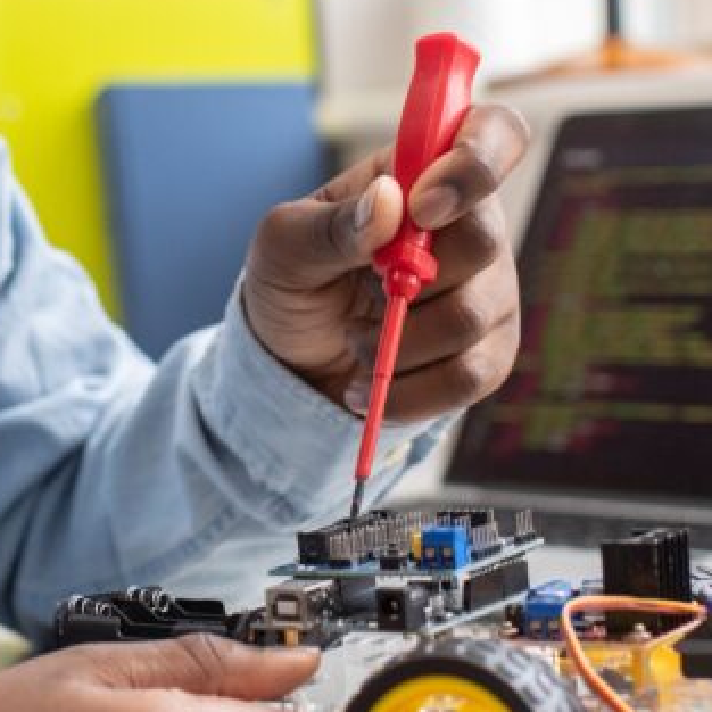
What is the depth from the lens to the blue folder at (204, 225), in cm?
188.4
